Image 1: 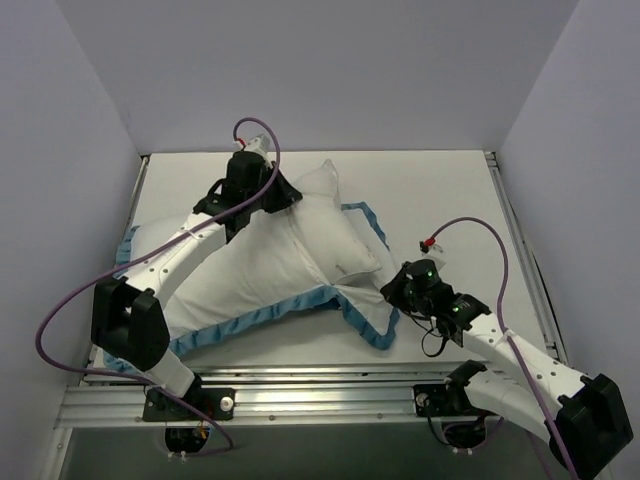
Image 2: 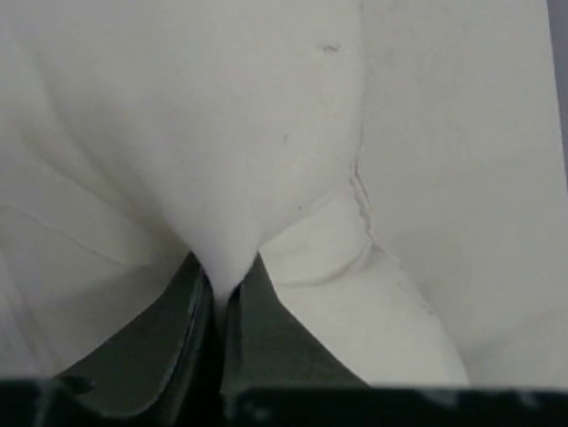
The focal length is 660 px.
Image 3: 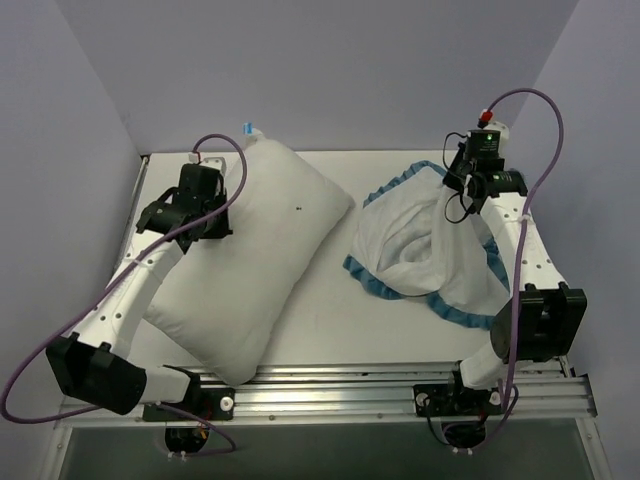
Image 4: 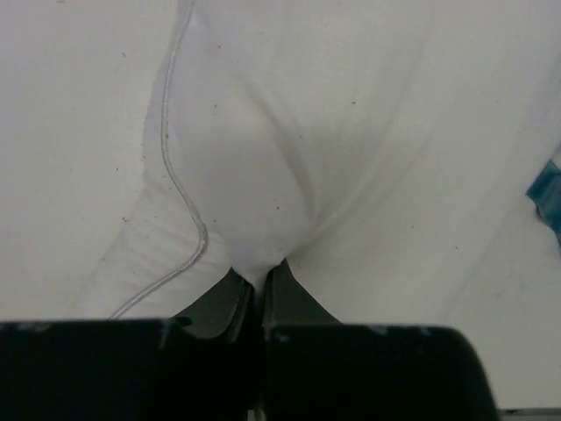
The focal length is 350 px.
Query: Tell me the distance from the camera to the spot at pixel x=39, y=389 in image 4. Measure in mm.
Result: 31 mm
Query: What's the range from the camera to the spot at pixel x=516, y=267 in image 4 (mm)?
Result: 382 mm
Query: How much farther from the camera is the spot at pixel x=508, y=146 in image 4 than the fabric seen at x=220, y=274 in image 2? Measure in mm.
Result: 222 mm
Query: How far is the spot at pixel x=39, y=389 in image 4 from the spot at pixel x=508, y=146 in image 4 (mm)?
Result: 411 mm
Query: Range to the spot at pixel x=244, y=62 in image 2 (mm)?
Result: 146 mm
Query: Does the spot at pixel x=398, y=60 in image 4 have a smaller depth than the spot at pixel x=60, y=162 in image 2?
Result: no
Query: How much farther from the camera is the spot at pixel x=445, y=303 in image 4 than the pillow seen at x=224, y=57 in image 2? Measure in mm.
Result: 237 mm
